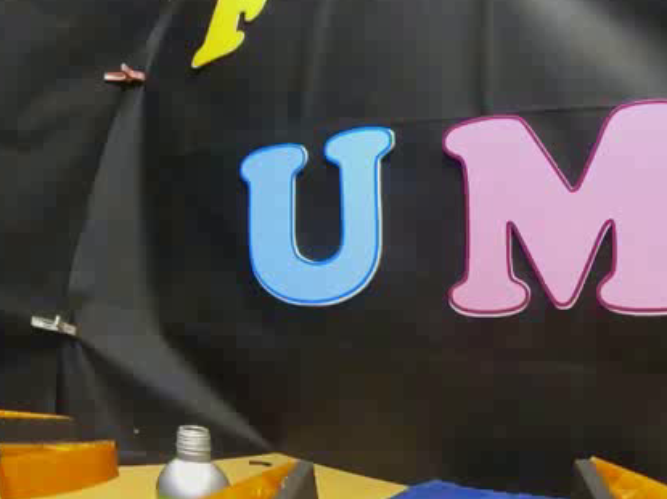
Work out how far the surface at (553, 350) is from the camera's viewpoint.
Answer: About 643 millimetres.
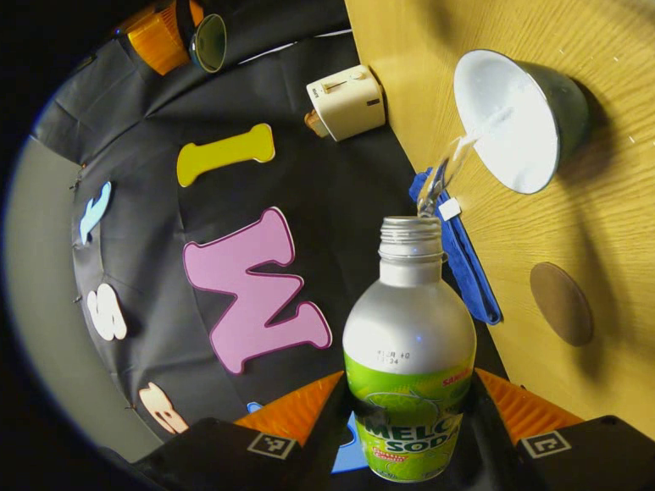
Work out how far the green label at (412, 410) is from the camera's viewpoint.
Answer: About 94 millimetres.
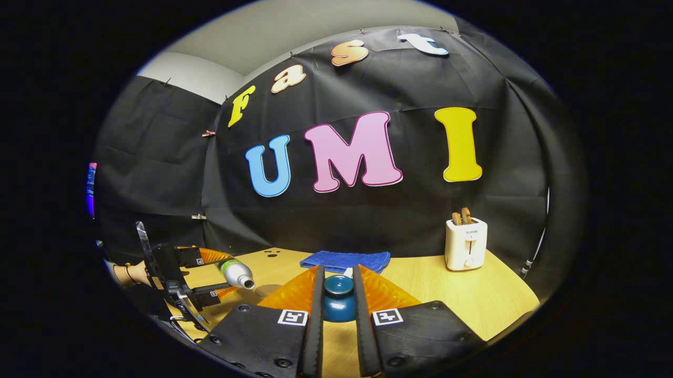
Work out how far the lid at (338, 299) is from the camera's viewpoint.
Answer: About 92 millimetres.
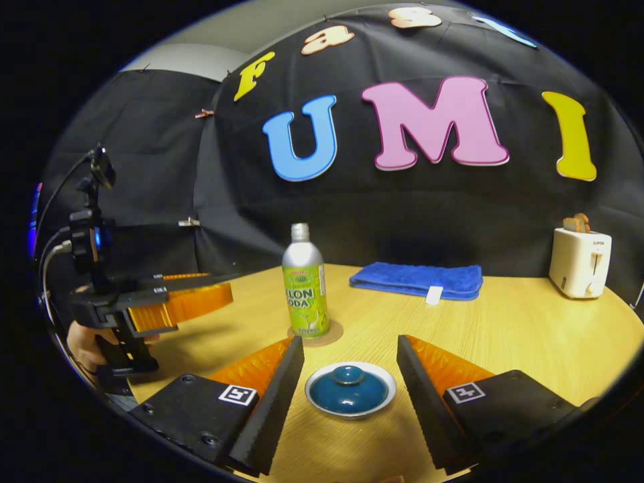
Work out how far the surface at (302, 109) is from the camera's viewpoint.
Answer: About 659 millimetres.
